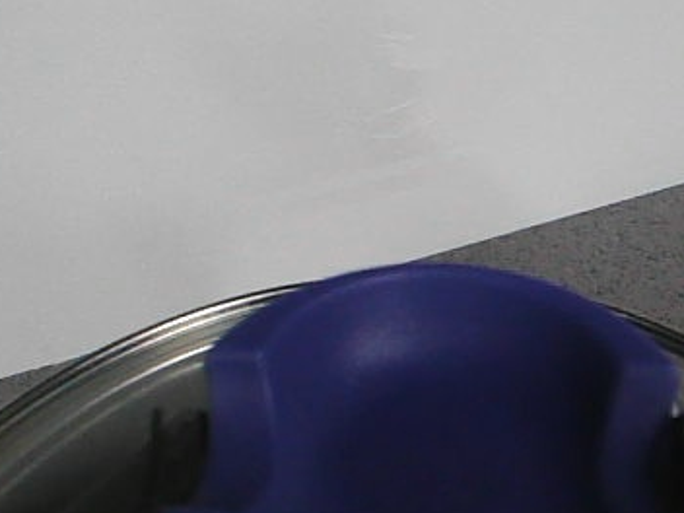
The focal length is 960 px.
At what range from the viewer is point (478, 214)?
1.455 feet

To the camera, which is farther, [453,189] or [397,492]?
[453,189]

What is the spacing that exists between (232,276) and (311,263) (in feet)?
0.116

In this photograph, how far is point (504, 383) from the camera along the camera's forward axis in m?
0.119

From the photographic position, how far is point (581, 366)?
0.377 ft

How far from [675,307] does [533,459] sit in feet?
1.058

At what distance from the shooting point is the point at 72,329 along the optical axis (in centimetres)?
39.6

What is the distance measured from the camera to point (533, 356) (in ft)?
0.389

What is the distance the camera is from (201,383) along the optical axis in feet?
0.622

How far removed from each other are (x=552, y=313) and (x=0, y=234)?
0.935 ft

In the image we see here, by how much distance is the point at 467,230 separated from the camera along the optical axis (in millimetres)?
447

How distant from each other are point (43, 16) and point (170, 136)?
62mm

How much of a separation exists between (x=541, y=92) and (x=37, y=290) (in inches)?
8.78

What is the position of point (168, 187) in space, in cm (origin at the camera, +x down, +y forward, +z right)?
(-2.7, 37.5, -6.6)

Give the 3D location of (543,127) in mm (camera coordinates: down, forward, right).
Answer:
(-59, 429, 92)

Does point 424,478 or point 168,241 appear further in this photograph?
point 168,241

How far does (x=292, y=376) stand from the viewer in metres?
0.116

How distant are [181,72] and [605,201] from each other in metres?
0.228

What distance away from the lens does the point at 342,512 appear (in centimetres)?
11.0

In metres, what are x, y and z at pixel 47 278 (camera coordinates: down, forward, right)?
(0.008, 0.379, -0.111)

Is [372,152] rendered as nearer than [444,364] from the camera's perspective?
No

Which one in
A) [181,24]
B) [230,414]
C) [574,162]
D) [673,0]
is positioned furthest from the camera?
[574,162]

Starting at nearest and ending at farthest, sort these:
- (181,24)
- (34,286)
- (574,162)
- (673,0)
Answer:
(181,24)
(34,286)
(673,0)
(574,162)
